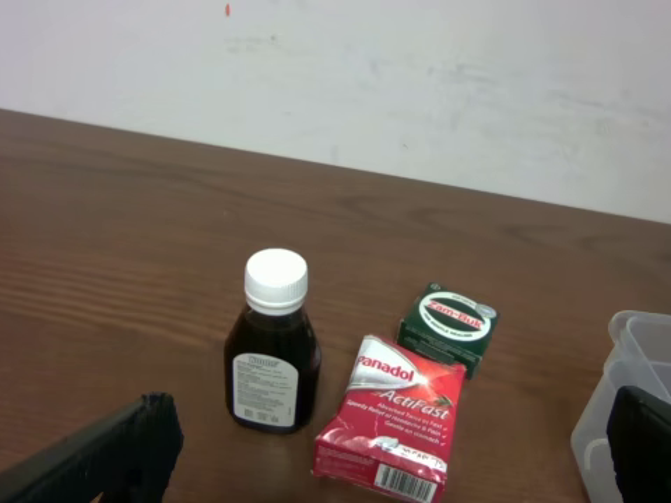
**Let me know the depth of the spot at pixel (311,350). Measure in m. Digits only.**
0.248

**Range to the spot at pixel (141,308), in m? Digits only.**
0.353

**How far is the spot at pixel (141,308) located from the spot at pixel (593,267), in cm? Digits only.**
44.2

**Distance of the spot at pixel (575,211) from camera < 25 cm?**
No.

